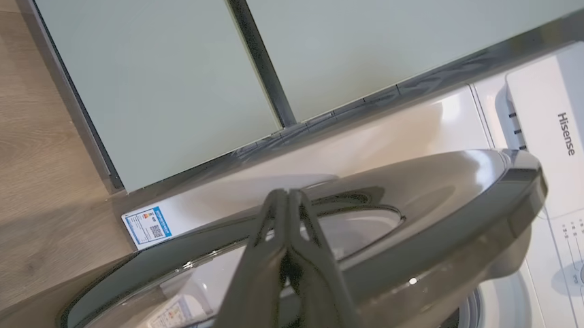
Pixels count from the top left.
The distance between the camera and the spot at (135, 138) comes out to 59.6 cm.
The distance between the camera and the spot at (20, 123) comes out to 61.9 cm.
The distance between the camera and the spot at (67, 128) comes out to 69.8 cm.
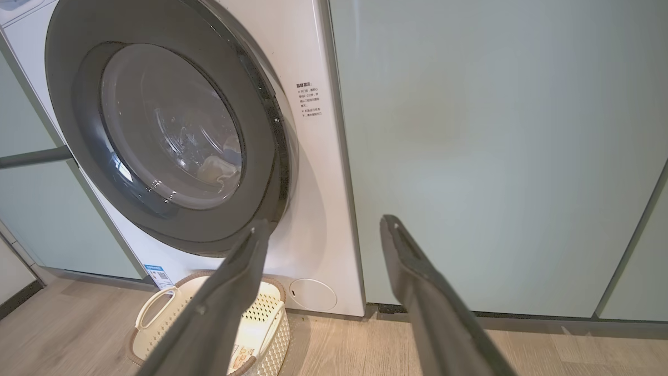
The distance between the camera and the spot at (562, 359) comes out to 50.5 cm.
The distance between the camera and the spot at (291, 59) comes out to 35.3 cm.
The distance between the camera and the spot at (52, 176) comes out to 59.3 cm.
